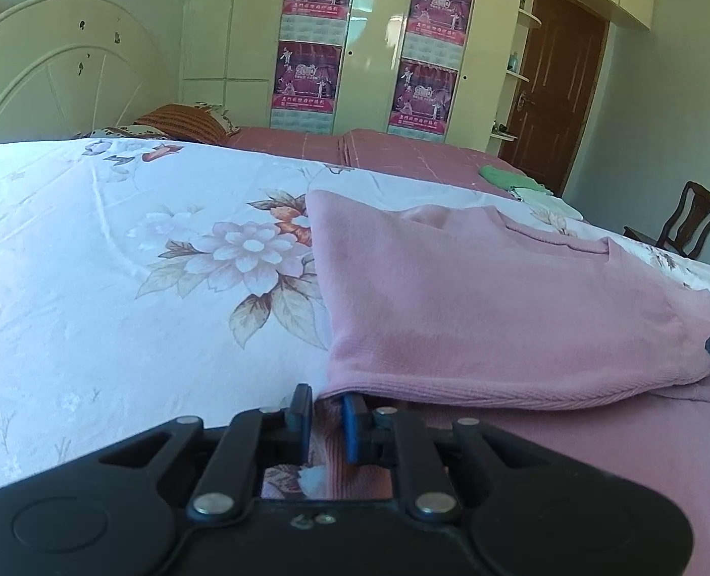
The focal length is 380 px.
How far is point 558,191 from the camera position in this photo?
3138 mm

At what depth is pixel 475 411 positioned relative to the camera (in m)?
0.151

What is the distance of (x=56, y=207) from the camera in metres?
0.227

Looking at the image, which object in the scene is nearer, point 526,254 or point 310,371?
point 310,371

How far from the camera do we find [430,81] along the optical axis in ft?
6.956

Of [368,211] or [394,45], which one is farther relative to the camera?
[394,45]

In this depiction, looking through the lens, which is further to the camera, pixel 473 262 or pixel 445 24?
pixel 445 24

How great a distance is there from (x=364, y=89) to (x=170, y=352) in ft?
7.681

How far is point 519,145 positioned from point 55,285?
10.933 ft

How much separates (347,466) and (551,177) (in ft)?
11.846

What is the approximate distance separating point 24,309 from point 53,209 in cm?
12.4

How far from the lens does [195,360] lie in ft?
0.512

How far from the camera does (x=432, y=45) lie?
77.78 inches

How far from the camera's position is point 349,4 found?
70.02 inches

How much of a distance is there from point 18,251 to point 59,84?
1.051m

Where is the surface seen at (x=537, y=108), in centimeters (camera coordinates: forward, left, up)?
(265.7, -156.0, 152.2)

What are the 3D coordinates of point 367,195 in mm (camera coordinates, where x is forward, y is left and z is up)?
(337, -12, 84)

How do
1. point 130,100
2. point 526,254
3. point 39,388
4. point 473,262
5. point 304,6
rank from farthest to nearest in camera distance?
point 304,6 → point 130,100 → point 526,254 → point 473,262 → point 39,388

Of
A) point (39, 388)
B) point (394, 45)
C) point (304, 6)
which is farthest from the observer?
point (394, 45)

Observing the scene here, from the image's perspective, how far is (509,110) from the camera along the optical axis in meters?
2.655

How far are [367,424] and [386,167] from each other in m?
1.297

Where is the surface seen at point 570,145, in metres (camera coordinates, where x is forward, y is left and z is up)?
(2.877, -1.998, 1.323)

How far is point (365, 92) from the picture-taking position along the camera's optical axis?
212.7 centimetres
